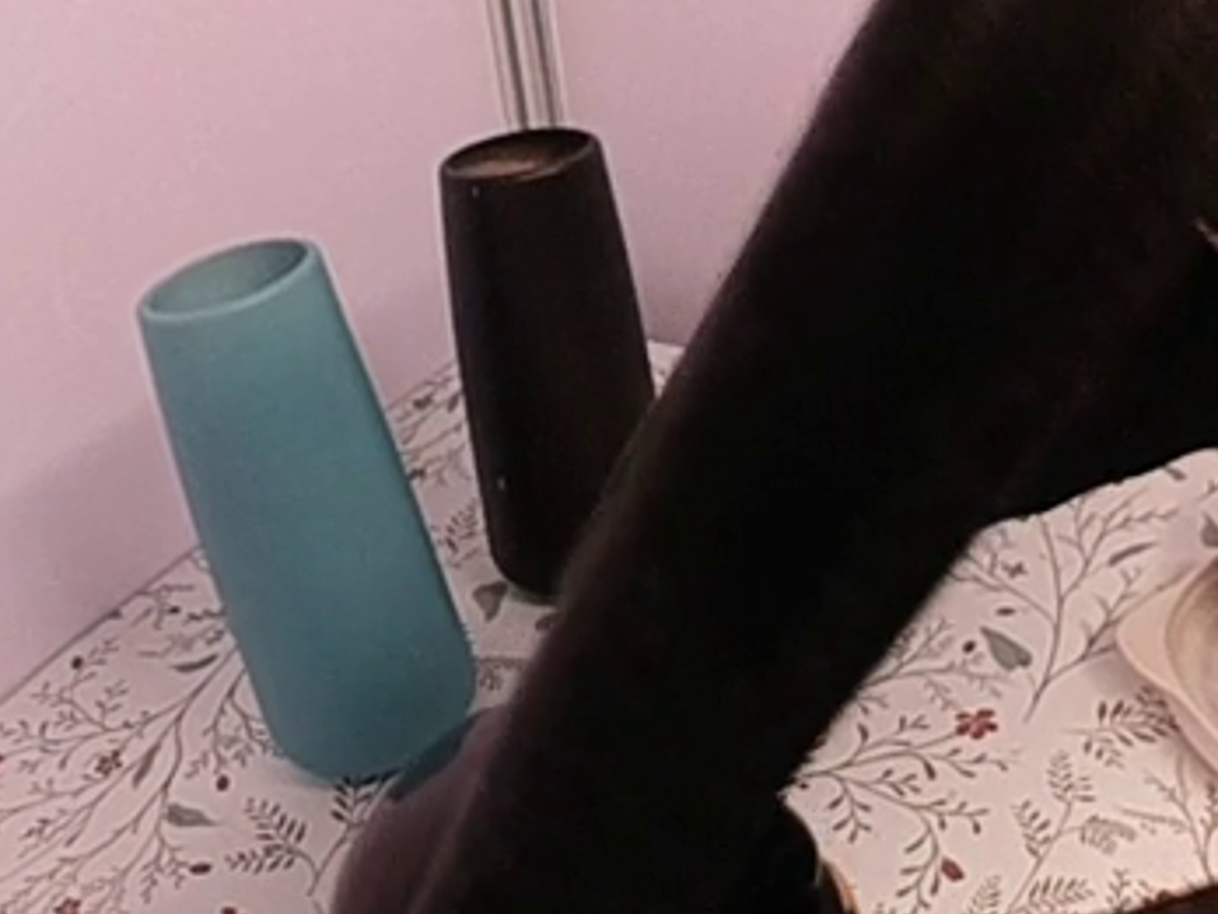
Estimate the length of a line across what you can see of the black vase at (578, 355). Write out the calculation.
Actual size ≈ 8.2 cm
Edges: (464, 374), (644, 345)
Size in pixels = √((644 - 464)² + (374 - 345)²) = 182 px
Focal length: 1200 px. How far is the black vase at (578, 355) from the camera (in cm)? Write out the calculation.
Distance from the camera = focal length · actual size / size in pixels = 1200 · 8.2 / 182 = 54.1 cm
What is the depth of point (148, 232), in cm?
57.7
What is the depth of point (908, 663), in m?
0.52
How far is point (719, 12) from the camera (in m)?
0.71
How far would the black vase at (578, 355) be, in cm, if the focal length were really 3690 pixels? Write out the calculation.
Distance from the camera = focal length · actual size / size in pixels = 3690 · 8.2 / 182 = 166.3 cm
